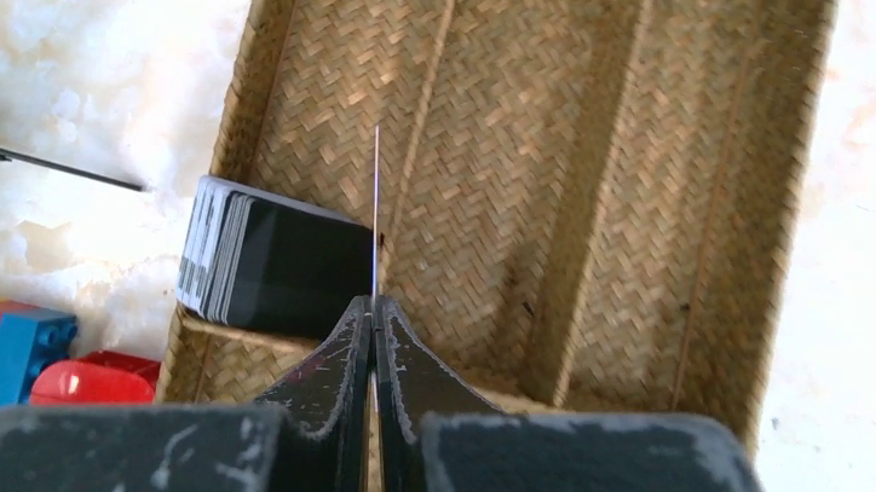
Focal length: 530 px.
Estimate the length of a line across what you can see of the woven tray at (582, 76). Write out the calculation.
Actual size ≈ 25.1 cm
Edges: (230, 90), (796, 195)
Size in the image = sqrt((796 - 230)^2 + (195 - 90)^2) = 576 px
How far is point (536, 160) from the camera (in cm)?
28.5
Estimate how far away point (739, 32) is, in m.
0.290
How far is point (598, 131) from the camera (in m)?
0.249
